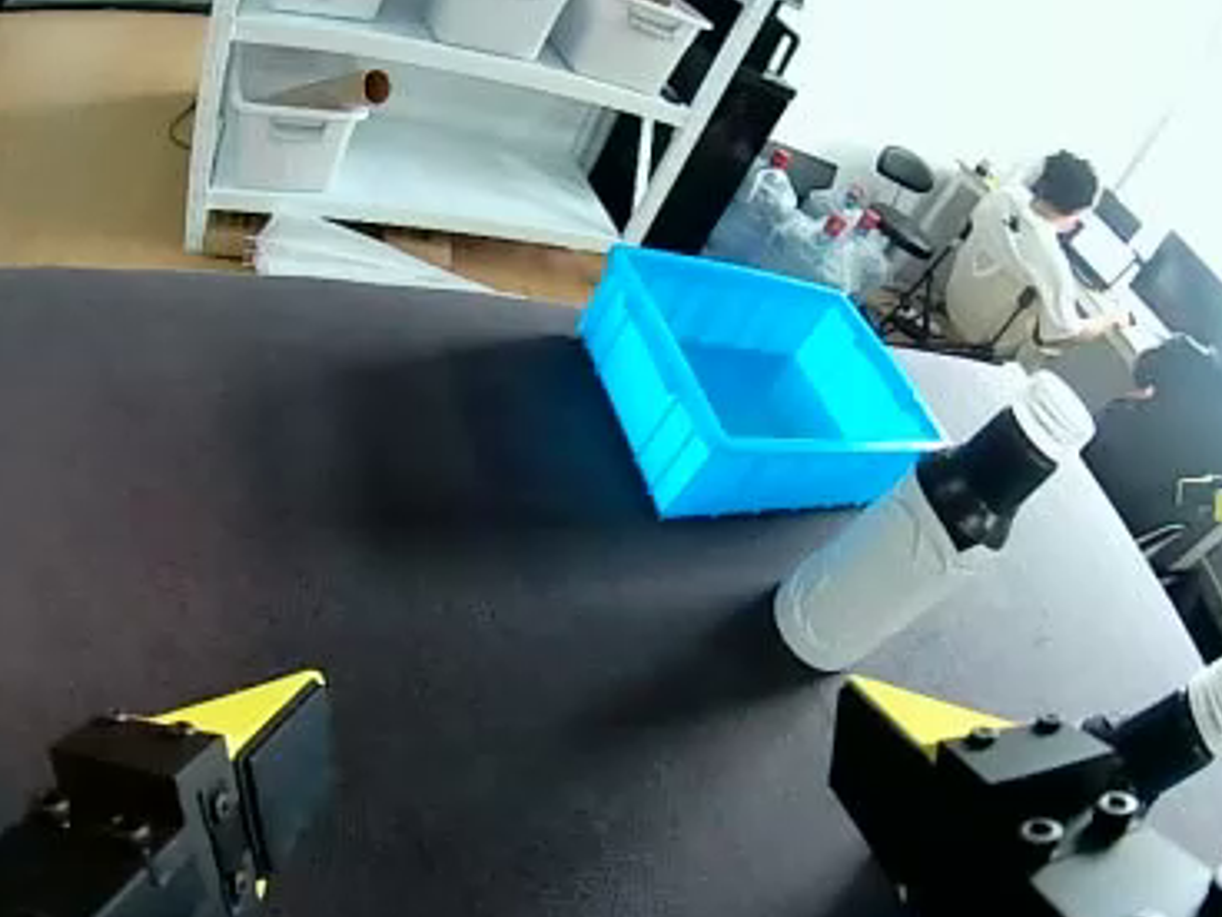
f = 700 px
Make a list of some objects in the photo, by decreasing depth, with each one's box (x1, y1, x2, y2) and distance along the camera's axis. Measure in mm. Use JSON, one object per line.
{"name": "black office chair", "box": [870, 146, 936, 262], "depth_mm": 2058}
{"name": "white metal shelf", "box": [209, 113, 618, 253], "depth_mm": 1554}
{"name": "white plastic bin", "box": [216, 76, 369, 193], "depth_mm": 1286}
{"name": "cardboard tube", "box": [266, 70, 392, 110], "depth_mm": 1257}
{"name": "blue plastic bin", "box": [581, 246, 946, 518], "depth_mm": 508}
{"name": "white bottle", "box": [774, 372, 1092, 671], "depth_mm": 310}

